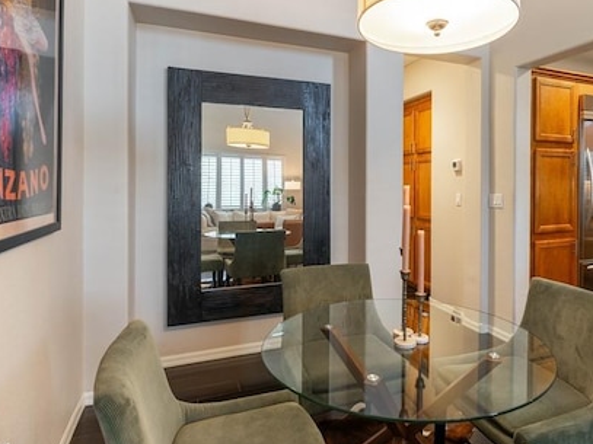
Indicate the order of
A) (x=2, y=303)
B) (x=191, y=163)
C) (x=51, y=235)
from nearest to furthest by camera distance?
1. (x=2, y=303)
2. (x=51, y=235)
3. (x=191, y=163)

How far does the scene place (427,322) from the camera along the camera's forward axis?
7.03 ft

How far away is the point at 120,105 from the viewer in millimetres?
2573

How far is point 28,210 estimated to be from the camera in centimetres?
159

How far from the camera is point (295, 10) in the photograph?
2837mm

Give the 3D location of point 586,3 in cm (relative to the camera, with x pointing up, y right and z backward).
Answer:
(142, 188, -240)

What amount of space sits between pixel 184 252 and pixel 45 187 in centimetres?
142

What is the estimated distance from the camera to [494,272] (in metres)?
3.40

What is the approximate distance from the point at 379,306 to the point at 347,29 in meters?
1.97

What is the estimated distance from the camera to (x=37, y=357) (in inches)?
71.2

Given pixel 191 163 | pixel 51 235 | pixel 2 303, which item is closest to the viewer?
pixel 2 303

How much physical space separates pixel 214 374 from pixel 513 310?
7.57 ft

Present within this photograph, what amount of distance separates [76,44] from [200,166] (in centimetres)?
107

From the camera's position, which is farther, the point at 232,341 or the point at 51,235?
the point at 232,341

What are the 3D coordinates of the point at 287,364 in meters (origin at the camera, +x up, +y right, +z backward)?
(-0.55, -0.02, -1.72)

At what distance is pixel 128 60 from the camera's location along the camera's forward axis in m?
2.65

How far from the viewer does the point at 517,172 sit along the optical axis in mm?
3149

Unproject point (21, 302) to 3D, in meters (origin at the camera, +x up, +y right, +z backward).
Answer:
(-0.27, -0.93, -1.62)

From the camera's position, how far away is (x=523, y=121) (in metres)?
3.12

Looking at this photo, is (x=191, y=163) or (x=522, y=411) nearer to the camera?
(x=522, y=411)

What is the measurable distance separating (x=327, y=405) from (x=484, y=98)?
2915 millimetres

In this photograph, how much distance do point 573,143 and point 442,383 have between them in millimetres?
2872

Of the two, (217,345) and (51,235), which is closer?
(51,235)
